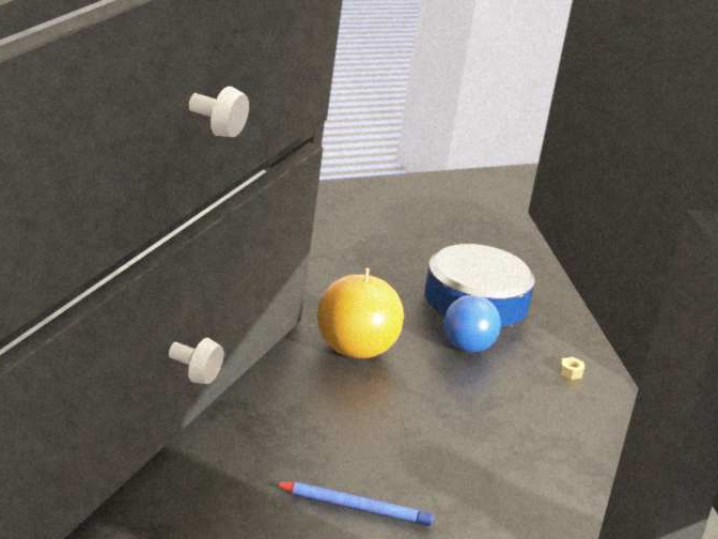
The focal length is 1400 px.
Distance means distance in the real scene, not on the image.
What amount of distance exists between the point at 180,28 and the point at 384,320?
1.101ft

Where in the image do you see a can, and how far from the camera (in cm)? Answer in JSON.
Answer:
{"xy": [480, 279], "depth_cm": 109.2}

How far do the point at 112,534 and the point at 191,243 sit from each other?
0.579 feet

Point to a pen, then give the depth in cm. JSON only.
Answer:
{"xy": [359, 503], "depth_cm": 86.9}

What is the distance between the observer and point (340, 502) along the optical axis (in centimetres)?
87.1

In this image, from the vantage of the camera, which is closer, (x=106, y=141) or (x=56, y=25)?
(x=56, y=25)

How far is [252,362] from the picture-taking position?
970 mm

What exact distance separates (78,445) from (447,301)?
0.397 m

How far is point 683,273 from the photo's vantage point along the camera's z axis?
0.650 meters

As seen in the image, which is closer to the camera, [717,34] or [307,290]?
[717,34]

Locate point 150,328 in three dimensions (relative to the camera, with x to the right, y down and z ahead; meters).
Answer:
(-0.120, 0.034, 0.806)

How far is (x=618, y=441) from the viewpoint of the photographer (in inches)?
38.58

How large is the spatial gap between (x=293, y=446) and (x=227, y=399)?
67 millimetres

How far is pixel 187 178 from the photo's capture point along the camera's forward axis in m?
0.791

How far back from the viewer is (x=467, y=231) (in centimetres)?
124.6

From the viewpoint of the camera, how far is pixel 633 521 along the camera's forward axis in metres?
0.697

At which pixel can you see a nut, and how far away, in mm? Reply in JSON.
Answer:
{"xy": [572, 368], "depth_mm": 1043}

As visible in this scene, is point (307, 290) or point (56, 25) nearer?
point (56, 25)

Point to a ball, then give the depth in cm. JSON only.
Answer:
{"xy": [472, 323], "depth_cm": 103.5}

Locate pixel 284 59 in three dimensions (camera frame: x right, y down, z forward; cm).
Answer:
(-4.6, -13.0, 86.4)

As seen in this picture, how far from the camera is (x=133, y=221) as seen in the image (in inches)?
29.43
